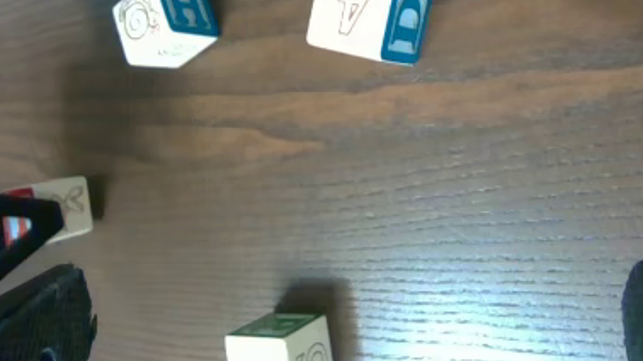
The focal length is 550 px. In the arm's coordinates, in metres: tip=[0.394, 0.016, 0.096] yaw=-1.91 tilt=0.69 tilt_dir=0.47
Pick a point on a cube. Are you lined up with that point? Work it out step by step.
Cube: pixel (279, 348)
Going straight down, the gripper lands at: (511, 215)
Offset right in the picture ≈ -0.076 m
Offset up in the picture ≈ -0.051 m
Picture right, in the arm's axes = (cos(yaw), sin(yaw)) = (cos(-1.91), sin(-1.91)) = (-0.333, -0.943)
Picture up, in the arm's axes = (-sin(yaw), cos(yaw)) = (0.943, -0.333)
Move = offset right * picture right + offset up * picture up = -0.076 * (-0.333, -0.943) + (-0.051) * (0.943, -0.333) = (-0.023, 0.089) m
New position = tip + move = (0.394, 0.016) + (-0.023, 0.089) = (0.371, 0.105) m
Distance to move = sqrt((-0.023)^2 + 0.089^2) = 0.092 m
Lined up (within 0.02 m)? 0.092 >= 0.02, so no
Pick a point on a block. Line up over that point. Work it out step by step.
Block: pixel (371, 4)
Going straight down, the gripper lands at: (511, 215)
Offset right in the picture ≈ -0.038 m
Offset up in the picture ≈ 0.071 m
Picture right, in the arm's axes = (cos(yaw), sin(yaw)) = (cos(-1.91), sin(-1.91)) = (-0.333, -0.943)
Picture up, in the arm's axes = (-sin(yaw), cos(yaw)) = (0.943, -0.333)
Move = offset right * picture right + offset up * picture up = -0.038 * (-0.333, -0.943) + 0.071 * (0.943, -0.333) = (0.080, 0.012) m
New position = tip + move = (0.394, 0.016) + (0.080, 0.012) = (0.474, 0.028) m
Distance to move = sqrt(0.080^2 + 0.012^2) = 0.081 m
Lined up already (within 0.02 m)? 0.081 >= 0.02, so no
